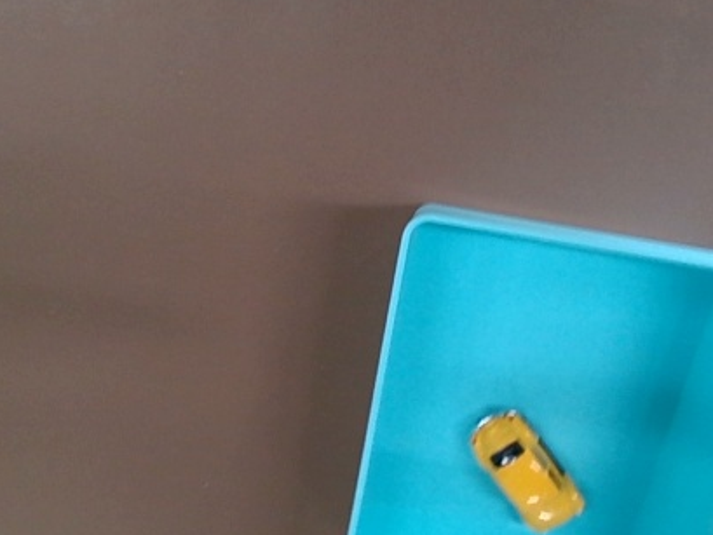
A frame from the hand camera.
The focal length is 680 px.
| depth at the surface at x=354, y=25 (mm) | 449 |
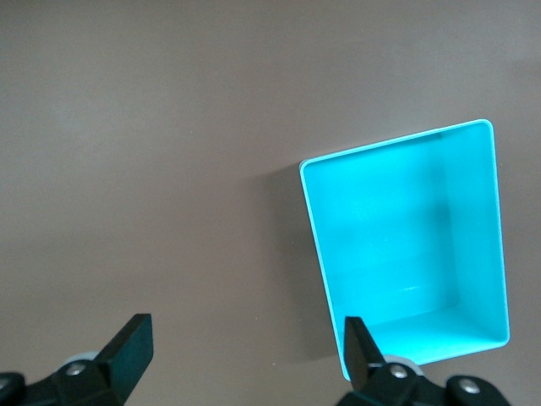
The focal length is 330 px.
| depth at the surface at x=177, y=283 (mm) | 527 |
